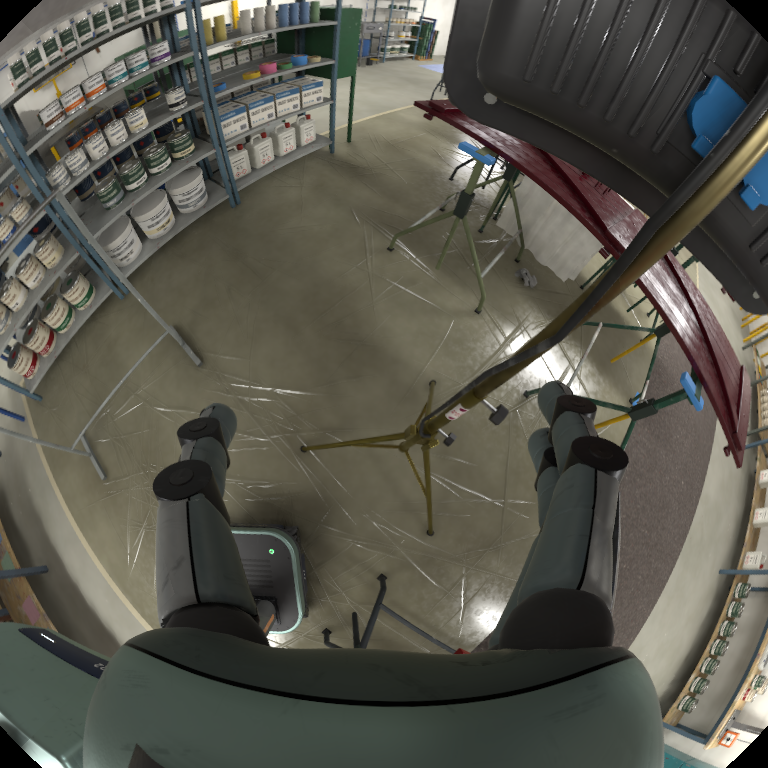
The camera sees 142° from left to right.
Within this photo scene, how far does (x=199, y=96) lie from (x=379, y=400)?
2190mm

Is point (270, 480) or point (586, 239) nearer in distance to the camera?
point (270, 480)

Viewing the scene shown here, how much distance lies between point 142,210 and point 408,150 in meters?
2.32

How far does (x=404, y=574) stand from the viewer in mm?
1269

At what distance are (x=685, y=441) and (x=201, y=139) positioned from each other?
4504 mm

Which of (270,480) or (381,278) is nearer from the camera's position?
(270,480)

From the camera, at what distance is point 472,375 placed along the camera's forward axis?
5.370ft

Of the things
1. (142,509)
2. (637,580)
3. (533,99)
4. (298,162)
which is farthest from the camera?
(298,162)

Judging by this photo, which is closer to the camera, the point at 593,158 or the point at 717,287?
the point at 593,158

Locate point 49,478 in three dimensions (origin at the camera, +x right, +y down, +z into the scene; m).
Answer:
(-2.166, 0.612, 1.084)

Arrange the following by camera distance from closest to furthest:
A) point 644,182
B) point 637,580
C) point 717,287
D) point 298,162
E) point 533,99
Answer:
1. point 533,99
2. point 644,182
3. point 637,580
4. point 298,162
5. point 717,287

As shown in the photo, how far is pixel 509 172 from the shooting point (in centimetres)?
146.2

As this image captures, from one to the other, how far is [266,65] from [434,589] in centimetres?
317.4

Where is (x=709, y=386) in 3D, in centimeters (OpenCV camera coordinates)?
(122.8, 0.9, 70.3)

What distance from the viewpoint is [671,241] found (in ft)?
0.43

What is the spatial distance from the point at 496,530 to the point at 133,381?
2.16 m

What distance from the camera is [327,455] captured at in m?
1.42

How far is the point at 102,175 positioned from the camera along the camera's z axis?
1137mm

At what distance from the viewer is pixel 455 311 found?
5.777ft

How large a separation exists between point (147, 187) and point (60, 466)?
181.0cm

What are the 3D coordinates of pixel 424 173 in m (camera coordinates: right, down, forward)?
(0.348, -1.808, 2.222)

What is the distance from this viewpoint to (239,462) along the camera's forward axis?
1348mm

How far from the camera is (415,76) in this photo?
3.44 metres
